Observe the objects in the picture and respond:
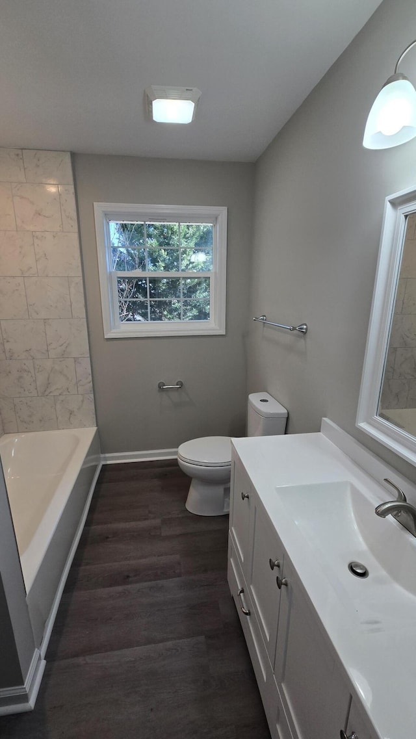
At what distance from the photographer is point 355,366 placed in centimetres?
130

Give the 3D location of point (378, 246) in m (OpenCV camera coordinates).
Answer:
(0.59, -0.42, 1.14)

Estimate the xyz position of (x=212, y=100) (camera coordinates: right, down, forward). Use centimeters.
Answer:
(2, -131, 160)

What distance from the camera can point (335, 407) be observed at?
4.75ft

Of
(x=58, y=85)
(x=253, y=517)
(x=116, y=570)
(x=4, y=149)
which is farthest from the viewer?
(x=4, y=149)

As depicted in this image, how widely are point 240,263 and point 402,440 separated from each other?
6.20 feet

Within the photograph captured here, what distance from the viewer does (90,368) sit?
2564 mm

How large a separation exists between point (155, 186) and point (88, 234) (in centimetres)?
58

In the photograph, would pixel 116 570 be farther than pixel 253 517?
Yes

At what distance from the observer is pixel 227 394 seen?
2.84m

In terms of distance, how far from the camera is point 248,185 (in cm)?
245

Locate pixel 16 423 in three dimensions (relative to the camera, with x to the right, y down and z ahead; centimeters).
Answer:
(-148, 42, 255)

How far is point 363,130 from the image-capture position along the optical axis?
1202 mm

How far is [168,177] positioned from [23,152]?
36.9 inches

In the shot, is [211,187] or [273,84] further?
[211,187]

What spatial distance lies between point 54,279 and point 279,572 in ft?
7.49

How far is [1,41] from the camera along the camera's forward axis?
1.21 m

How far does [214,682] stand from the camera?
127cm

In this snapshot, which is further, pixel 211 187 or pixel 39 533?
pixel 211 187

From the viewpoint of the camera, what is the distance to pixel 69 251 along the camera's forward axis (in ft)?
7.66

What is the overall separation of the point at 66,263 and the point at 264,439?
1866mm

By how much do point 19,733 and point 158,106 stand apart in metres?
2.60

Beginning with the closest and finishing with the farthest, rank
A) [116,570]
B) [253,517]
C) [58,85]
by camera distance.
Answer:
[253,517], [58,85], [116,570]
